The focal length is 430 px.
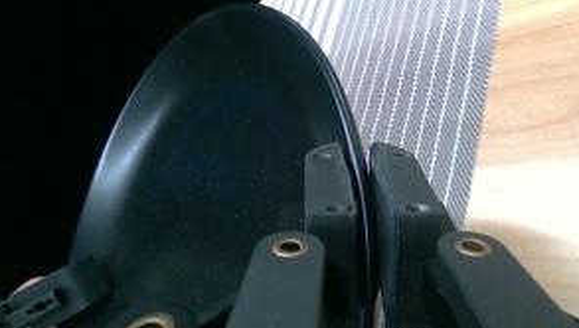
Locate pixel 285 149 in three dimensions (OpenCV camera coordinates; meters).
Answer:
(-0.001, -0.006, 0.167)

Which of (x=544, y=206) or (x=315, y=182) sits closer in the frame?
(x=315, y=182)

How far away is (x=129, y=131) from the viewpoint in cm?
24.9

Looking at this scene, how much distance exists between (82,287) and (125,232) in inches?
1.28

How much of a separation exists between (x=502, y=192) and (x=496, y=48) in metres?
0.088

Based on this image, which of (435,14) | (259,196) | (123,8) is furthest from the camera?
(123,8)

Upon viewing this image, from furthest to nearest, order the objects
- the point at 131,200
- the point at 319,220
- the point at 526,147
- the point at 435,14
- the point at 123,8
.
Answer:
the point at 123,8 → the point at 435,14 → the point at 131,200 → the point at 526,147 → the point at 319,220

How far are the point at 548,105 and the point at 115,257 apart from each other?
23.2 cm

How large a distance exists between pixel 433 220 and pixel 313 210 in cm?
2.2

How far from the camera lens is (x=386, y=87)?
294mm

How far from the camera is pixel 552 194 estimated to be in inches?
7.27

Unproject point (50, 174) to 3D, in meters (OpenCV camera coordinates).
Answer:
(-0.382, 0.017, 0.719)

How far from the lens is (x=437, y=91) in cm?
25.7

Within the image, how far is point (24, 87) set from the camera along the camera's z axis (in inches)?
26.25

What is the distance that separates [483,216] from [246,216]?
0.117m

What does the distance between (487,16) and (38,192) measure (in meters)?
0.712

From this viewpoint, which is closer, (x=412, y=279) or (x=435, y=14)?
(x=412, y=279)

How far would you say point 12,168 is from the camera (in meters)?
0.693

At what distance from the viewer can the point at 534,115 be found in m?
0.204

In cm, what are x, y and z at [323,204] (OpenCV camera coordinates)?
(0.6, 0.8, 8.1)

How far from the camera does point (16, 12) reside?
2.061ft

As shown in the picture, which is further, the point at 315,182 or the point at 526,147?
the point at 526,147

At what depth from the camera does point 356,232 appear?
8.8 centimetres
